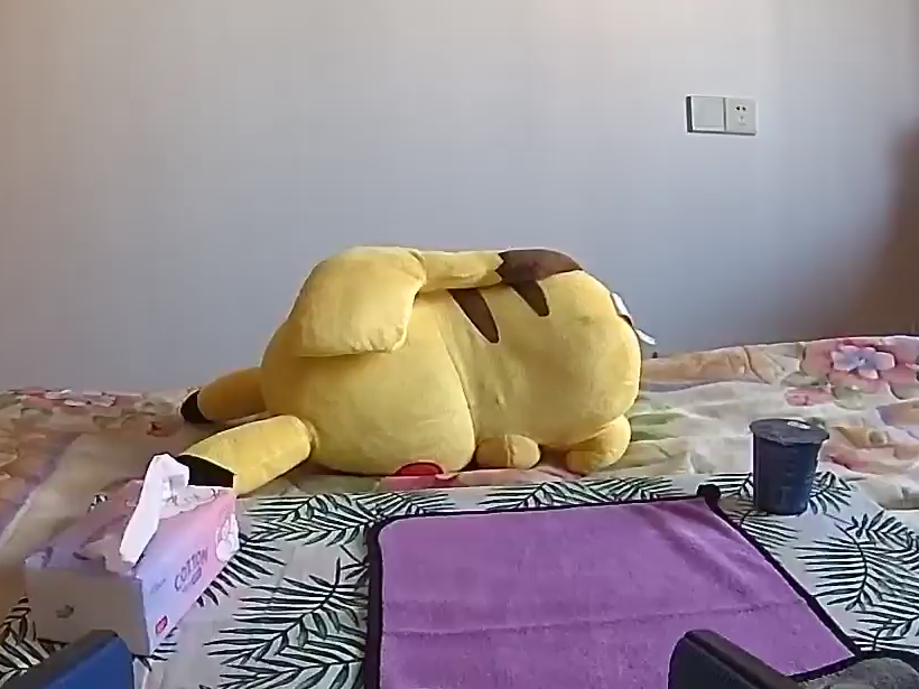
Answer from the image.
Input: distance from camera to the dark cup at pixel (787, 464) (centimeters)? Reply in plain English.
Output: The dark cup at pixel (787, 464) has a depth from the camera of 60.9cm.
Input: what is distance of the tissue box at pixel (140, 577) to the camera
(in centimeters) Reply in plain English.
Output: The camera sees the tissue box at pixel (140, 577) at a depth of 44.7cm.
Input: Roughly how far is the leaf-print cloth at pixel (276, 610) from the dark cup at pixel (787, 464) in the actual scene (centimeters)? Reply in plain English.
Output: The 3D distance between the leaf-print cloth at pixel (276, 610) and the dark cup at pixel (787, 464) comes to 40.2cm.
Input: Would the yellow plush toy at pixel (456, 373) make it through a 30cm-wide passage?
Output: yes
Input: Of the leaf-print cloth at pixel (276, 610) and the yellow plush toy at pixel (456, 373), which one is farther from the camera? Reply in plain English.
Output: In this photo, of the yellow plush toy at pixel (456, 373) and the leaf-print cloth at pixel (276, 610), the more distant one is the yellow plush toy.
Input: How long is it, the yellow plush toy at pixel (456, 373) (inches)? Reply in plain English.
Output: In real life, the yellow plush toy at pixel (456, 373) is about 14.6in long.
